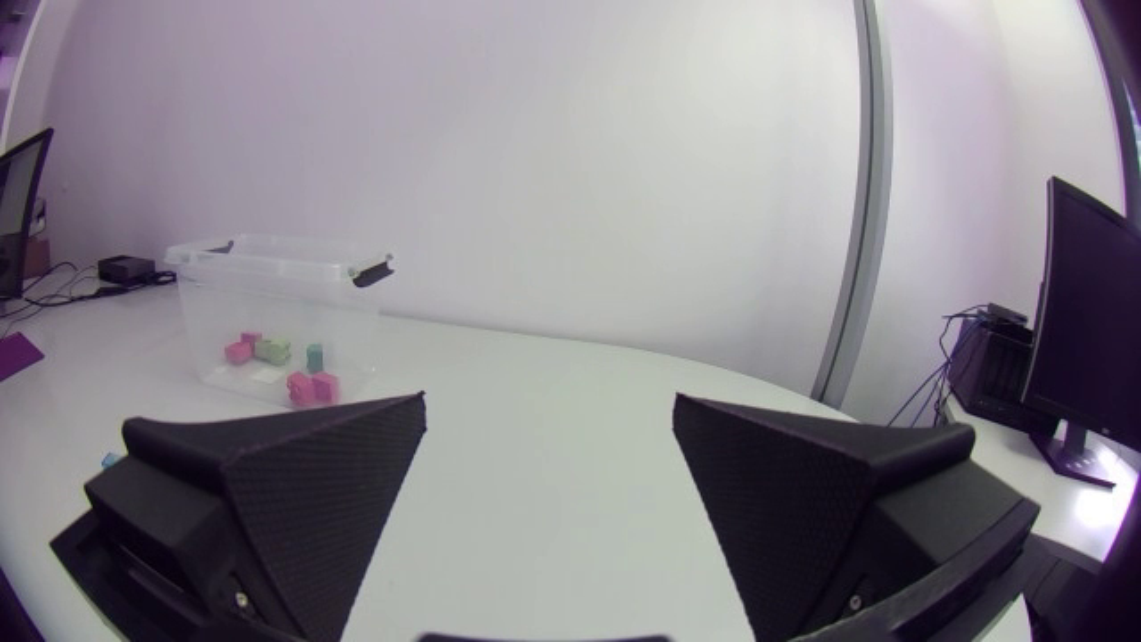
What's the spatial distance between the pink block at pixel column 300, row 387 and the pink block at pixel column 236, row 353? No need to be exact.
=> 97 mm
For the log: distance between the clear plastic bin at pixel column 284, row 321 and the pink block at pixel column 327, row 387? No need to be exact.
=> 88 mm
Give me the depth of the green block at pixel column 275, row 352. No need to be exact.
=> 372 mm
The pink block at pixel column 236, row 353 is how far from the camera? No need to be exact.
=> 368 mm
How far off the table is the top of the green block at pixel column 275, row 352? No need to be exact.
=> 83 mm
